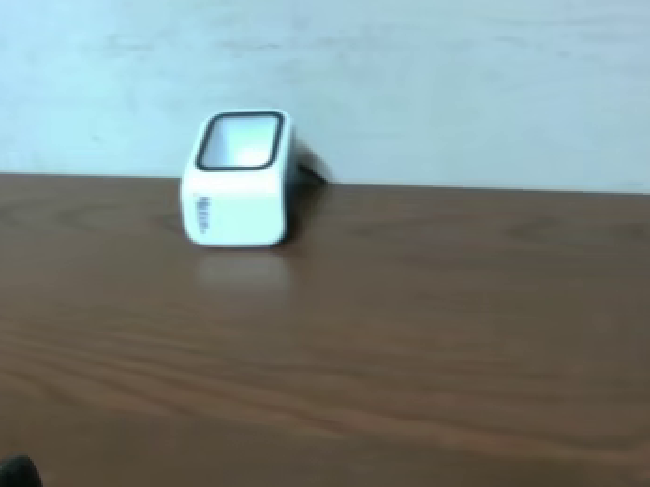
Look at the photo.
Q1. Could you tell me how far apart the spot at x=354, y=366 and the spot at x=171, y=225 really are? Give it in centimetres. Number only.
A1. 27.3

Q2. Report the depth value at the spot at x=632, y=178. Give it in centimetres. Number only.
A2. 56.2

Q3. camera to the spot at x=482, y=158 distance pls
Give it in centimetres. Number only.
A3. 58.9

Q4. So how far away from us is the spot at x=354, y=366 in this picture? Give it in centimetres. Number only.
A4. 37.9

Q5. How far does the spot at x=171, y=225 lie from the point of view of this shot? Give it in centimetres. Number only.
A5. 57.7

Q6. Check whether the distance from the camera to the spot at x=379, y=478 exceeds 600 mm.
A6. no

